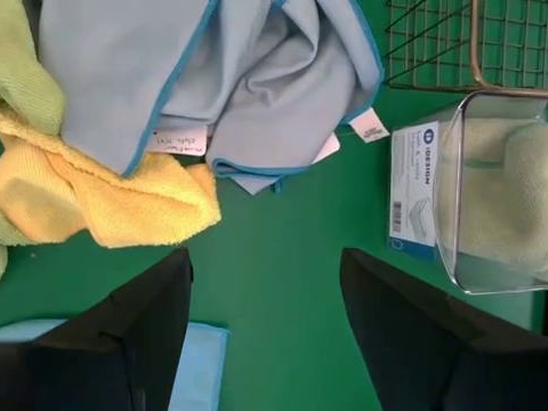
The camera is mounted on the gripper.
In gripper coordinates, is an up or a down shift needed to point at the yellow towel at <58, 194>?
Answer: down
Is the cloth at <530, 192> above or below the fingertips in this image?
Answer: above
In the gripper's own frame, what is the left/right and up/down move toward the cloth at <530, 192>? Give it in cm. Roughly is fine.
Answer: right 24 cm, down 4 cm
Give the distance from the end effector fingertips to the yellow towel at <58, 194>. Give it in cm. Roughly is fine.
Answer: about 21 cm
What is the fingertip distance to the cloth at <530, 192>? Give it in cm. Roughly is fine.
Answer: about 31 cm
